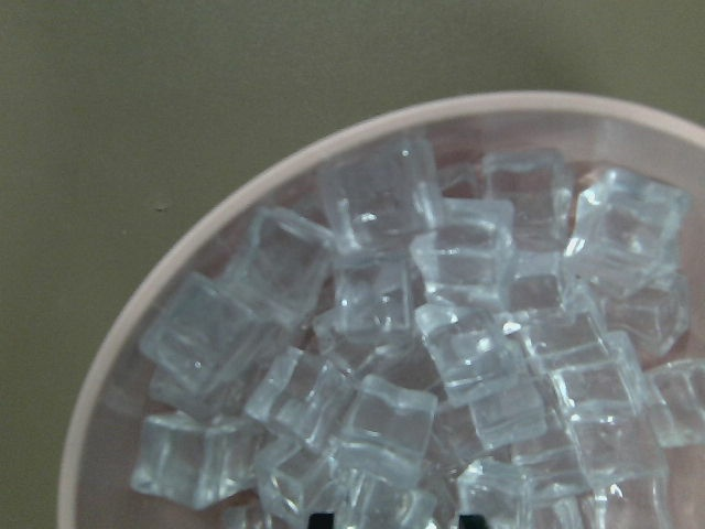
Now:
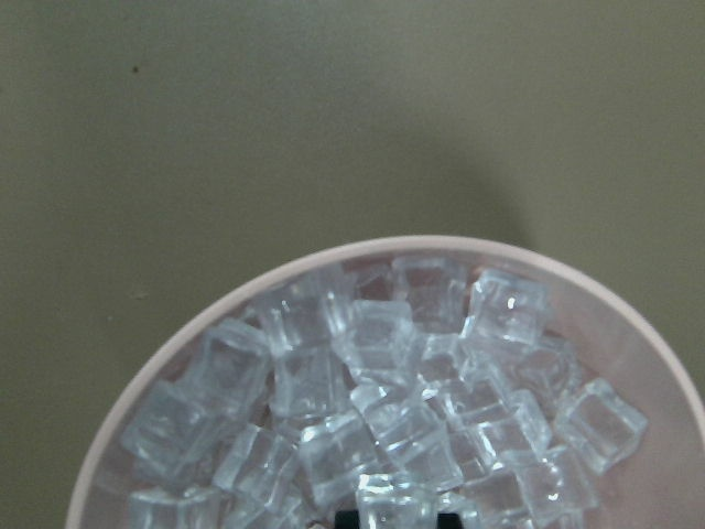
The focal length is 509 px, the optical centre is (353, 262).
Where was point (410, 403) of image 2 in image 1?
[491, 335]
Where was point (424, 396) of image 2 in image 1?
[505, 330]
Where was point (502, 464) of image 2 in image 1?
[581, 416]
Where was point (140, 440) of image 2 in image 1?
[164, 349]
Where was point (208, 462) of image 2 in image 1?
[238, 388]
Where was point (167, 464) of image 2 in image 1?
[199, 380]
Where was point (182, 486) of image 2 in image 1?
[207, 413]
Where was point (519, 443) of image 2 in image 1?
[611, 392]
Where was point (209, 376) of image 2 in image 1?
[256, 274]
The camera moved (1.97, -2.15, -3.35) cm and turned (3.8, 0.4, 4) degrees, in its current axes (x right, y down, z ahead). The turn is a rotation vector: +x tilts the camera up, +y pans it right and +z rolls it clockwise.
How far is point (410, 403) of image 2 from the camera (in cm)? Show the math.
Match in image 1: (491, 335)
Lens distortion: small
Without the rotation = (491, 335) rotated by (-3.8, -0.4, -4) degrees = (495, 360)
Shift in x = 495 − 410 = 85 px
Pixels from centre = 495 − 353 = 142 px
Depth = (focal length × move right − pixels from centre × move ahead) ÷ shift = (509 × 1.97 − 142 × (-3.35)) ÷ 85 = (1002.73 − (-475.7)) ÷ 85 = 1478.43 ÷ 85 = 17.4 cm
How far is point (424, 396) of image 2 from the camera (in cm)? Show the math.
Match in image 1: (505, 330)
Lens distortion: small
Without the rotation = (505, 330) rotated by (-3.8, -0.4, -4) degrees = (508, 354)
Shift in x = 508 − 424 = 84 px
Pixels from centre = 508 − 353 = 155 px
Depth = (focal length × move right − pixels from centre × move ahead) ÷ shift = (509 × 1.97 − 155 × (-3.35)) ÷ 84 = (1002.73 − (-519.25)) ÷ 84 = 1521.98 ÷ 84 = 18.1 cm
